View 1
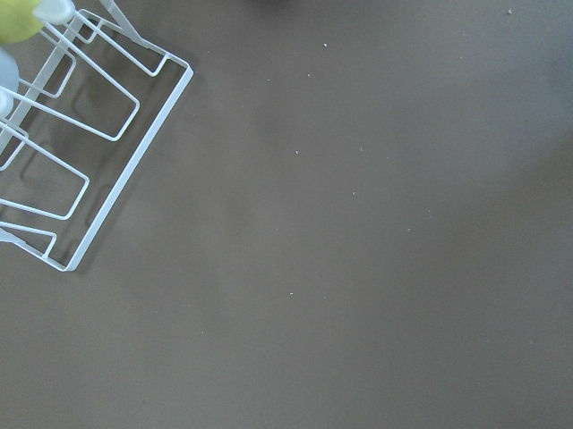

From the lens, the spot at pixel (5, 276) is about 39 cm away.
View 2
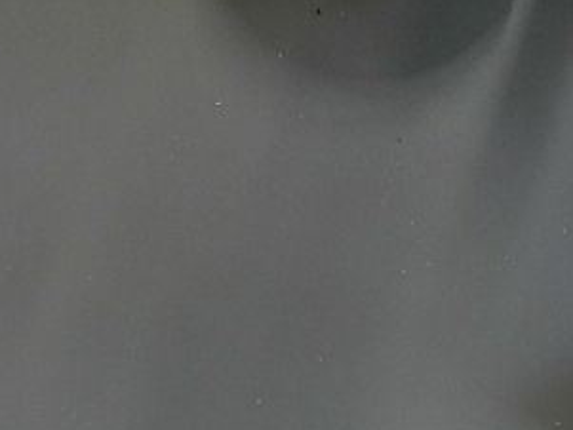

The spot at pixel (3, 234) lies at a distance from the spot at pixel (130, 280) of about 6 cm.
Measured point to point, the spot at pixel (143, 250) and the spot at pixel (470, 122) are 15 cm apart.
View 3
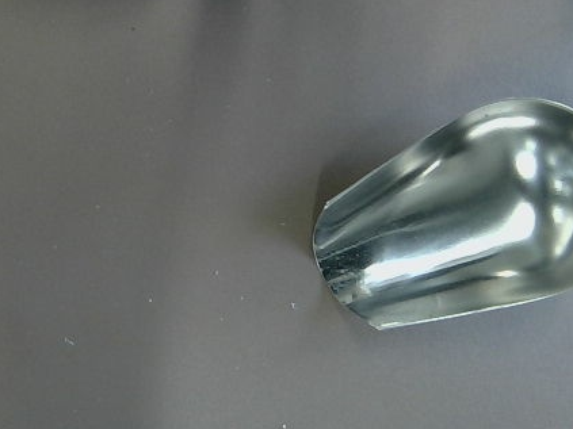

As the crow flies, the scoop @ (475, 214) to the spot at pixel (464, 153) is 3 cm.
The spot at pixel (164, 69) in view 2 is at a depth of 38 cm.
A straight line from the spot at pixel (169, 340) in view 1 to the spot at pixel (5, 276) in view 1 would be 17 cm long.
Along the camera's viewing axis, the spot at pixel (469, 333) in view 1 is 36 cm out.
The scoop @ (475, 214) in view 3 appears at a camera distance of 32 cm.
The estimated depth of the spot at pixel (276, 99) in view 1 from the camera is 40 cm.
